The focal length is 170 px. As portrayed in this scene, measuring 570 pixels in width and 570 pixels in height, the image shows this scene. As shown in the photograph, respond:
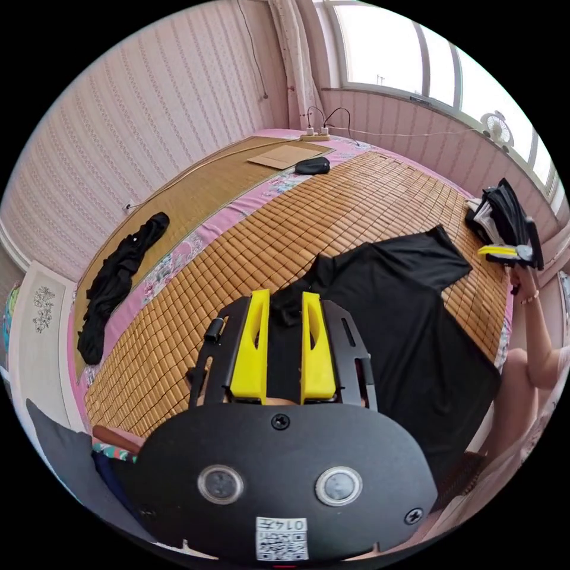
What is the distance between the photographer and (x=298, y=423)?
46 mm

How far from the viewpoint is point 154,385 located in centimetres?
35.8

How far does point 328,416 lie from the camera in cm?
4.7

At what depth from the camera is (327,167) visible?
0.616m

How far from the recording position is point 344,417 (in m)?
0.047

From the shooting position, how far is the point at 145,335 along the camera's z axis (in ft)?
1.420

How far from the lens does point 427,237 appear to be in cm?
42.7
